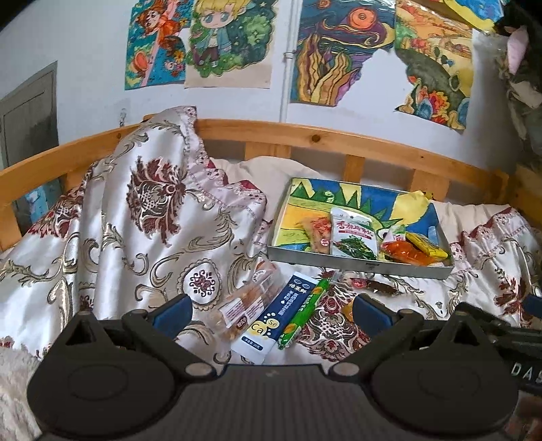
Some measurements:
Comparing how far the spot at x=293, y=221 and the bedspread at x=142, y=238 are from the camera, the farther is the spot at x=293, y=221.
Comparing how far the spot at x=192, y=238 and the spot at x=160, y=344 are from the camera, the farther is the spot at x=192, y=238.
The z-distance from the camera to the spot at x=417, y=130 is 0.568 meters.
The spot at x=263, y=141 lies at roughly 0.603 meters from the camera.
The spot at x=185, y=111 is at a depth of 0.549 meters.
The distance from the camera to the spot at x=315, y=212 is 0.546 meters.
